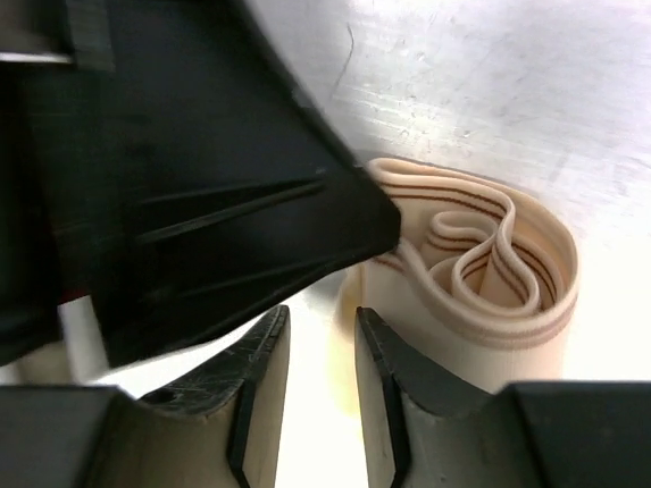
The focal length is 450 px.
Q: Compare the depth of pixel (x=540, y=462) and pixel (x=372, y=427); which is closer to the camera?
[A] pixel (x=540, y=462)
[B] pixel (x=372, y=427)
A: [A]
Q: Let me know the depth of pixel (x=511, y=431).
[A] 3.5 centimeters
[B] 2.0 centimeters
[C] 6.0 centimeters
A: [A]
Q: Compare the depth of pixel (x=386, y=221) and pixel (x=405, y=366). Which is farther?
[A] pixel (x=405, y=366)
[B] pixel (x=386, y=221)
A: [B]
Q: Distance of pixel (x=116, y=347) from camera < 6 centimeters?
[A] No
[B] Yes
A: [A]
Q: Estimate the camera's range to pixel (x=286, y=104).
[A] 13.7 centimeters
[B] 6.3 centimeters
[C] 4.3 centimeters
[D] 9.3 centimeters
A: [D]
